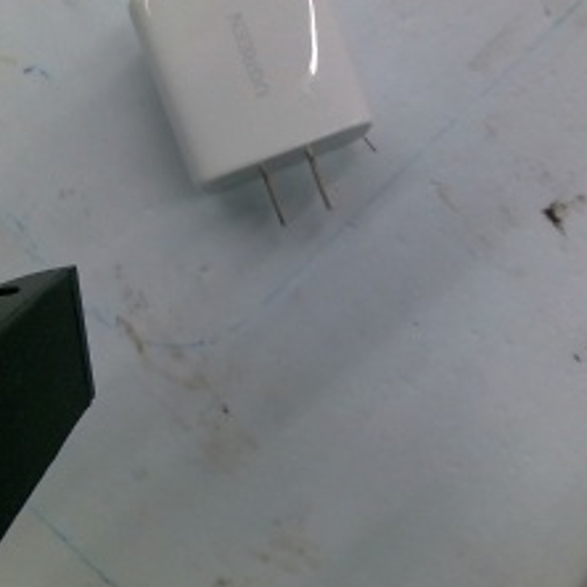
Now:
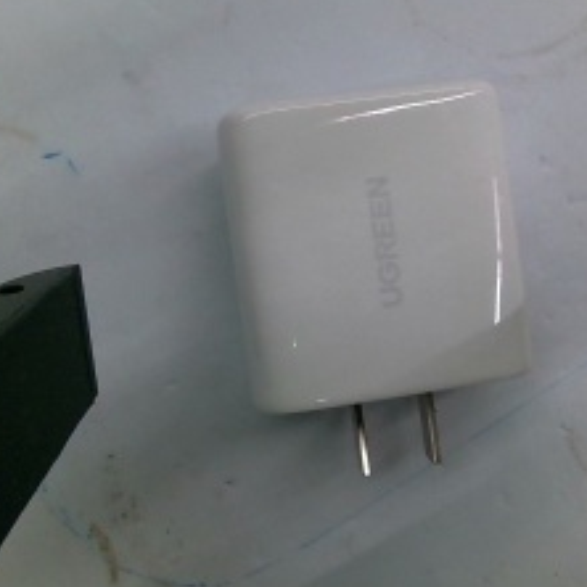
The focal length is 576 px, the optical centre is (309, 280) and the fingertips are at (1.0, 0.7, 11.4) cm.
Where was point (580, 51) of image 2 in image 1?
out of view
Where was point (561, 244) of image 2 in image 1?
[402, 51]
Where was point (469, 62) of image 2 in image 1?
out of view
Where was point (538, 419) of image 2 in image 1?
[413, 181]
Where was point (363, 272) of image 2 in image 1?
[239, 77]
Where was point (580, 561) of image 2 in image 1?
[466, 276]
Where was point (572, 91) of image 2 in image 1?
out of view
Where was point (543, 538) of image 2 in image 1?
[435, 264]
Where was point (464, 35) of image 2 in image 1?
out of view
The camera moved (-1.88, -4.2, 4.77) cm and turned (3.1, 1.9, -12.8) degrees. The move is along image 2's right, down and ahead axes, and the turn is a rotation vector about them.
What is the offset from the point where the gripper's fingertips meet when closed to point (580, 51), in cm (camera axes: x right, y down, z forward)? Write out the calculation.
Same point in image 1: out of view, so can't triangulate
Depth by eye ~ 12.0 cm
Right of the camera = (x - centre x) * depth / focal length = (580 - 309) * 12.0 / 576 = 5.6 cm
Down from the camera = (y - centre y) * depth / focal length = (51 - 280) * 12.0 / 576 = -4.8 cm
Offset = (right, down, depth) - fingertips = (5.6, -4.8, 12.0) - (1.0, 0.7, 11.4) = (4.6, -5.5, 0.6) cm
Between the fingers? no
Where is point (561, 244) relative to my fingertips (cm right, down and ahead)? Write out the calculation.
Same point in image 1: (402, 51)
Lens distortion: small
With the camera's turn undone = (402, 51) rotated by (-3.1, -1.9, 12.8) degrees = (425, 111)
Disparity in x = 425 - 561 = -136 px
Pixels from centre = 425 - 309 = 116 px
Depth = (focal length * move right - pixels from centre * move ahead) / disparity = (576 * (-1.88) - 116 * 4.77) / (-136) = (-1082.88 - 553.32) / (-136) = -1636.2 / (-136) = 12.0 cm
Right of the camera = (x - centre x) * depth / focal length = (561 - 309) * 12.0 / 576 = 5.2 cm
Down from the camera = (y - centre y) * depth / focal length = (244 - 280) * 12.0 / 576 = -0.8 cm
Offset = (right, down, depth) - fingertips = (5.2, -0.8, 12.0) - (1.0, 0.7, 11.4) = (4.2, -1.5, 0.6) cm
Between the fingers? maybe
